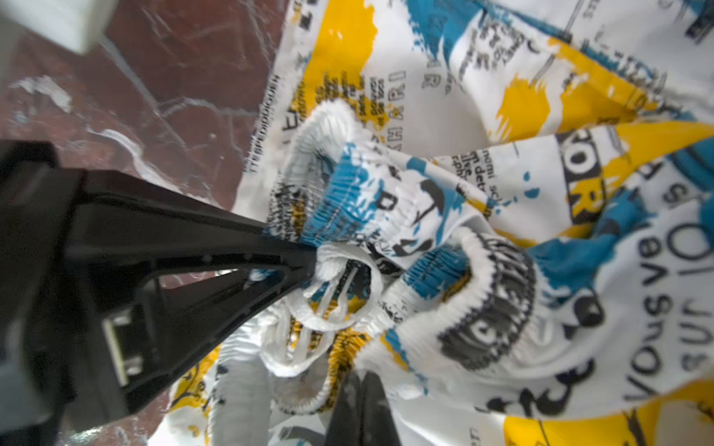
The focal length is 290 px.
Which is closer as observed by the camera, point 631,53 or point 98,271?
point 98,271

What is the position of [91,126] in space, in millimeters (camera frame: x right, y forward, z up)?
(-179, 198, 61)

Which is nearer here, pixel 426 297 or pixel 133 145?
pixel 426 297

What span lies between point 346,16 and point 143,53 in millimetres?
136

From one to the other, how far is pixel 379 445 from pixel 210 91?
0.615ft

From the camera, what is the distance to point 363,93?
14.9 cm

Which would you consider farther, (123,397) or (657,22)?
(657,22)

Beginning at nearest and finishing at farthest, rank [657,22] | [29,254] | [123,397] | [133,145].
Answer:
[29,254] → [123,397] → [657,22] → [133,145]

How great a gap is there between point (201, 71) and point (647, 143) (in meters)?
0.215

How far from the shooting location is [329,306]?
131mm

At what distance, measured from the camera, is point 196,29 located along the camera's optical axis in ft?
0.568

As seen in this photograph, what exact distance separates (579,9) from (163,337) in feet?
0.675

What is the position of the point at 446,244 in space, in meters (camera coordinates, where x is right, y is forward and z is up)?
(0.031, 0.103, -0.007)

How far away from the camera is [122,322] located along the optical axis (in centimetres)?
8.3

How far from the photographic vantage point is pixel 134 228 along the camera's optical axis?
0.083 m

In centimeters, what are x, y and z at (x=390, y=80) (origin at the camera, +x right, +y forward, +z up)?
(1.7, 14.4, 6.6)

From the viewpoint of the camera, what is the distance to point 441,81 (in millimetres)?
136

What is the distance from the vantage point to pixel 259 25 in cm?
16.5

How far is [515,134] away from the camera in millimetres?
120

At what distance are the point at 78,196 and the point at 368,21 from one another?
129 millimetres

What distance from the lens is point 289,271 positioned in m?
0.120

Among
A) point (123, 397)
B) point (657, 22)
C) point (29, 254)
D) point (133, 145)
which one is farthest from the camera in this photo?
point (133, 145)
